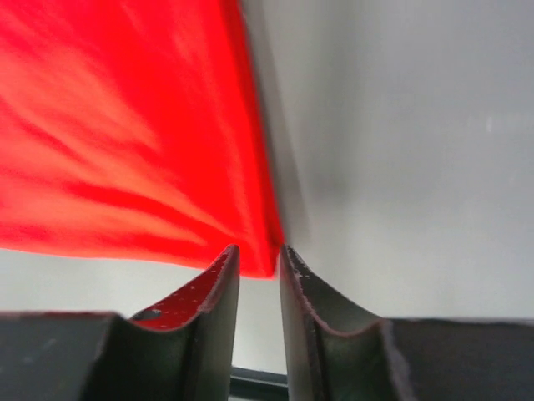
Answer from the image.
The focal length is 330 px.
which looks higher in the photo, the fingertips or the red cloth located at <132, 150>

the red cloth located at <132, 150>

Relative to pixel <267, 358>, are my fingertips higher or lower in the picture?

higher

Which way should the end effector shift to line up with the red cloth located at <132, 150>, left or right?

left

